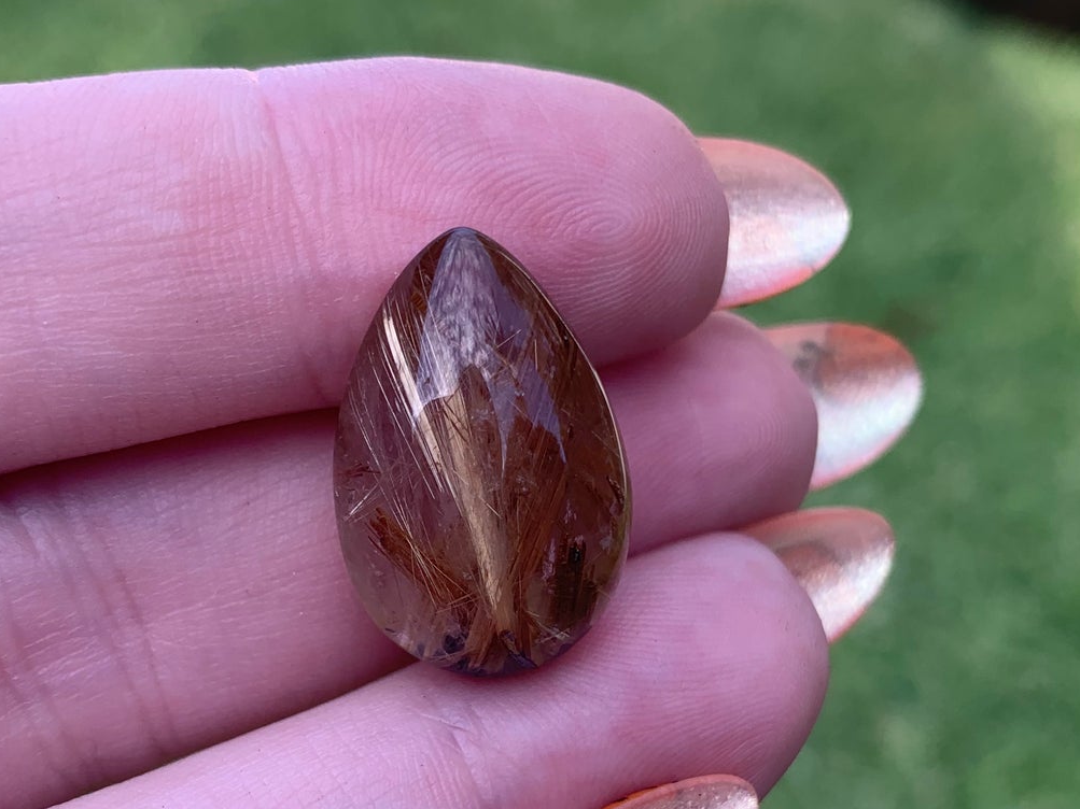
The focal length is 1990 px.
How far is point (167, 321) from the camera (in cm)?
11.5
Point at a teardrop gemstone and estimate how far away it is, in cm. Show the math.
Location: (479, 465)
Edge pixels: (454, 229), (501, 672)
Apparent size = √((501 - 454)² + (672 - 229)²) = 445 px
Actual size ≈ 2.5 cm
Distance = focal length × actual size / apparent size = 1990 × 2.5 / 445 = 11.2 cm
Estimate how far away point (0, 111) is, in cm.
11.5
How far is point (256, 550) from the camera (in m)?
0.121
